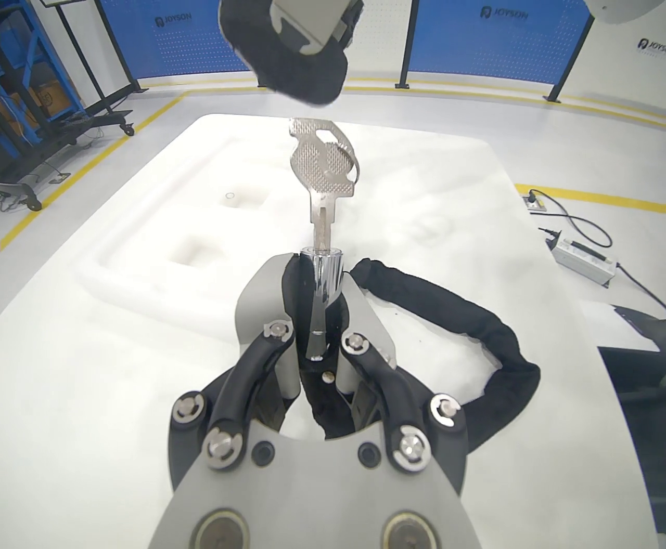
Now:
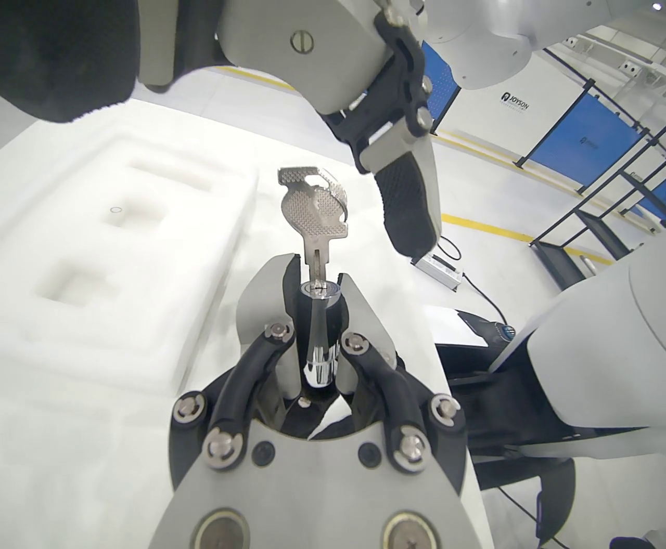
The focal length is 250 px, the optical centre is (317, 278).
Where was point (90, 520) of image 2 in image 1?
hidden
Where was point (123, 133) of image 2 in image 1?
[234, 136]
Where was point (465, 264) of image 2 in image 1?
[619, 252]
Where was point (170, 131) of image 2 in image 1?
[272, 133]
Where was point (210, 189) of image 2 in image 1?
hidden
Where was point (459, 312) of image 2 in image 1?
[620, 309]
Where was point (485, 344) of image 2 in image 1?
[656, 348]
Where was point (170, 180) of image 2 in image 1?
[273, 168]
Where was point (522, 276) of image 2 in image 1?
out of view
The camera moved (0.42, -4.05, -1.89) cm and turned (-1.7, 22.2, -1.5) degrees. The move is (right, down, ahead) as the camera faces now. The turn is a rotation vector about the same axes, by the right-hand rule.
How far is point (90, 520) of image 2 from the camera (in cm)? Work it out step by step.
Match in image 1: hidden, so can't triangulate
Estimated depth: about 14.0 cm
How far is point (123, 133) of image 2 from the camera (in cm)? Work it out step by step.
Match in image 1: (234, 136)
Lens distortion: too large to triangulate
Estimated depth: about 30.9 cm
